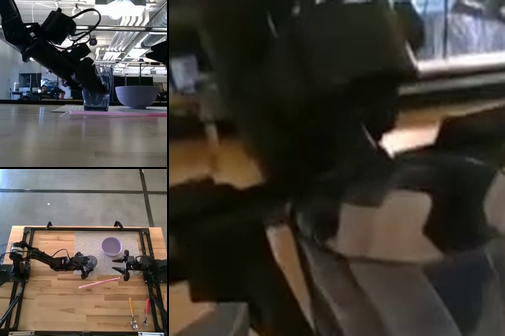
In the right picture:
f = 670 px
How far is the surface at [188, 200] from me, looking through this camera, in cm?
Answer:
26.9 cm
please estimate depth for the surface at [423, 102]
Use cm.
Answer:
73.4 cm
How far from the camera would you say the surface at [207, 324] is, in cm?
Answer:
9.3 cm
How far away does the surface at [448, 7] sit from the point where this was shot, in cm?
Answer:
331.9 cm
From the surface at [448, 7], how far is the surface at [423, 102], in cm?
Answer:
271.3 cm
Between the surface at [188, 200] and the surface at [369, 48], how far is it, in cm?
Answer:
9.3 cm
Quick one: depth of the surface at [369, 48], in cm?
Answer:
27.1 cm
